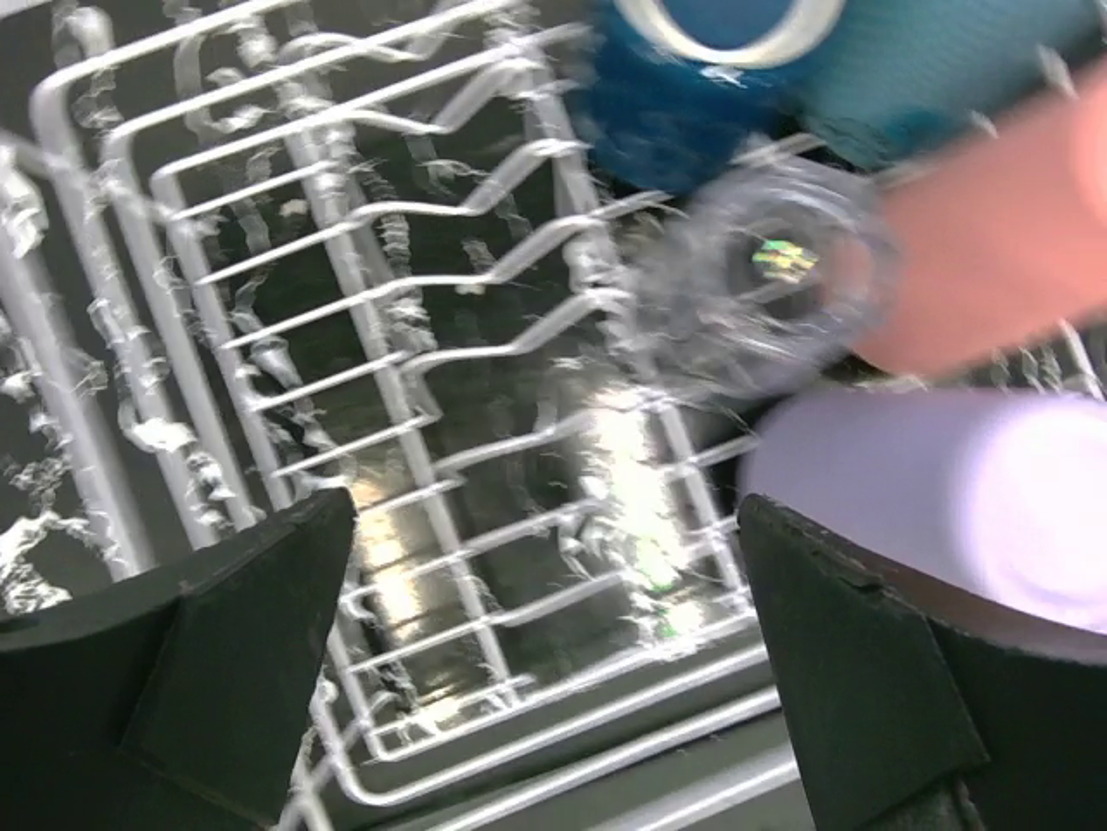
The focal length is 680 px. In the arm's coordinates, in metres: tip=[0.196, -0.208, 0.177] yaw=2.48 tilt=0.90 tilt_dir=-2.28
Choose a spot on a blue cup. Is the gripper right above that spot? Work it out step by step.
Blue cup: at (682, 78)
Spot straight below the gripper: (527, 473)
Offset right in the image ≈ 0.045 m
Offset up in the image ≈ 0.134 m
Image right, in the arm's axes = (cos(yaw), sin(yaw)) = (cos(2.48), sin(2.48)) = (-0.789, 0.614)
Image up, in the arm's axes = (-sin(yaw), cos(yaw)) = (-0.614, -0.789)
Move = offset right × image right + offset up × image up = 0.045 × (-0.789, 0.614) + 0.134 × (-0.614, -0.789) = (-0.118, -0.078) m
New position = tip + move = (0.196, -0.208) + (-0.118, -0.078) = (0.078, -0.286) m
Length of the move = √((-0.118)² + (-0.078)²) = 0.141 m
Lined up (within 0.02 m)? 0.141 ≥ 0.02, so no
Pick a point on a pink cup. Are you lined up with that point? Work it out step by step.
Pink cup: at (1000, 232)
Spot straight below the gripper: (527, 473)
Offset right in the image ≈ 0.141 m
Offset up in the image ≈ 0.081 m
Image right, in the arm's axes = (cos(yaw), sin(yaw)) = (cos(2.48), sin(2.48)) = (-0.789, 0.614)
Image up, in the arm's axes = (-sin(yaw), cos(yaw)) = (-0.614, -0.789)
Move = offset right × image right + offset up × image up = 0.141 × (-0.789, 0.614) + 0.081 × (-0.614, -0.789) = (-0.161, 0.023) m
New position = tip + move = (0.196, -0.208) + (-0.161, 0.023) = (0.035, -0.185) m
Length of the move = √((-0.161)² + 0.023²) = 0.163 m
Lined up (within 0.02 m)? 0.163 ≥ 0.02, so no
